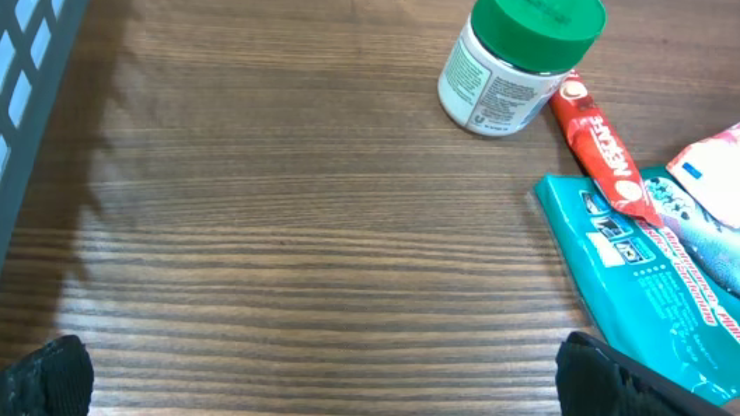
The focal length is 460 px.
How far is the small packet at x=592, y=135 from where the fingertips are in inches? 10.5 in
